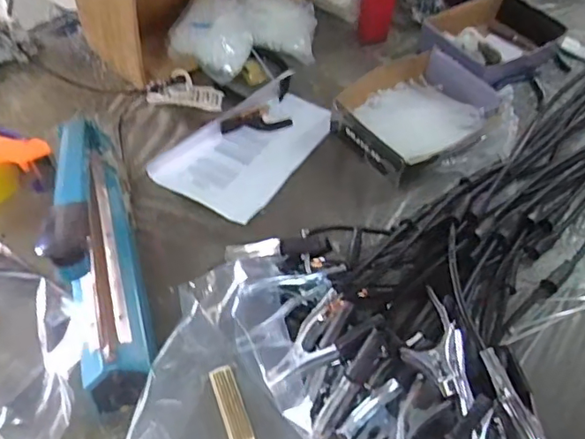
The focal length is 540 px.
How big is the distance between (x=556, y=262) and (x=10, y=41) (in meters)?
0.985

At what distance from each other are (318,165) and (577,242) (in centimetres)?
41.1

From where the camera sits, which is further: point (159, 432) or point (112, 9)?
point (112, 9)

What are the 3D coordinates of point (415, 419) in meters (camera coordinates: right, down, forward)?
(0.134, 0.218, 0.586)

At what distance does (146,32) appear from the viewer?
1040 mm

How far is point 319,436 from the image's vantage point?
0.573 metres

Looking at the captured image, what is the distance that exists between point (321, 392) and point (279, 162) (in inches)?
15.19

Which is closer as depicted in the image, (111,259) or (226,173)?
(111,259)

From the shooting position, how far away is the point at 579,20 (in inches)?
43.84

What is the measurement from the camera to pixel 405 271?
72.8cm

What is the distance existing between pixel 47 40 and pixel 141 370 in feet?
2.457

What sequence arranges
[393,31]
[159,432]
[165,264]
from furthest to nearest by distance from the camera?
[393,31]
[165,264]
[159,432]

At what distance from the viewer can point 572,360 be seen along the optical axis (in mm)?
668

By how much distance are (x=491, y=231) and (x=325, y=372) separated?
0.316 m

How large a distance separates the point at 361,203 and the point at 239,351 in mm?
324

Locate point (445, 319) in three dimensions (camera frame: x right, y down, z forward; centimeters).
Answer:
(17.2, 11.2, 60.0)

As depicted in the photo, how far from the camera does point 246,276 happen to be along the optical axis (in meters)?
0.661

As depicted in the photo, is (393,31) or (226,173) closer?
(226,173)

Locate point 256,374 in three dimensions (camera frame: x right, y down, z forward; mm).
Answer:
(-41, 176, 615)

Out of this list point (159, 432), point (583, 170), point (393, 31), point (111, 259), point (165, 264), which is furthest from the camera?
point (393, 31)

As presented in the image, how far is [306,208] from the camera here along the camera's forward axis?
31.62 inches

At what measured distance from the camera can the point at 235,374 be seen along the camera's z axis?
0.633m

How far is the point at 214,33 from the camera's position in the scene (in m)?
0.941
